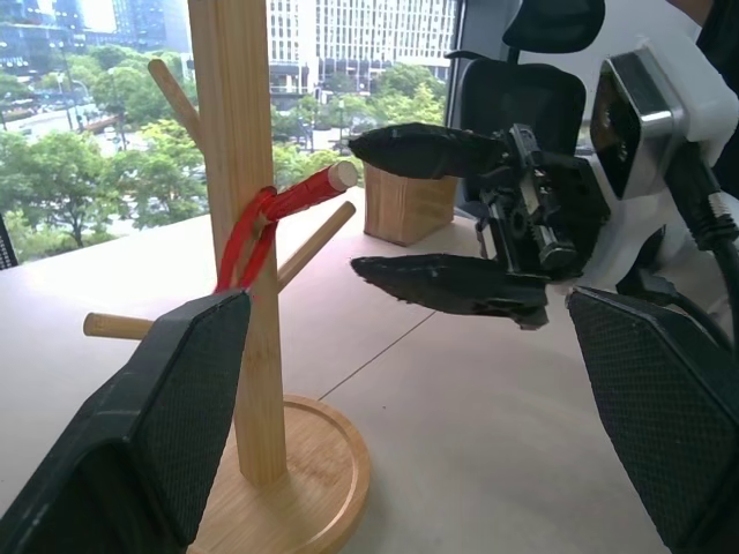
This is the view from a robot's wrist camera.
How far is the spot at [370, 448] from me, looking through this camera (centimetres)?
30.7
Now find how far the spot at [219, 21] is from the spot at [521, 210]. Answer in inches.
5.6
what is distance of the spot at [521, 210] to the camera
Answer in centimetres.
20.1
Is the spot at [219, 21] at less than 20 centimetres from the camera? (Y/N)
Y.
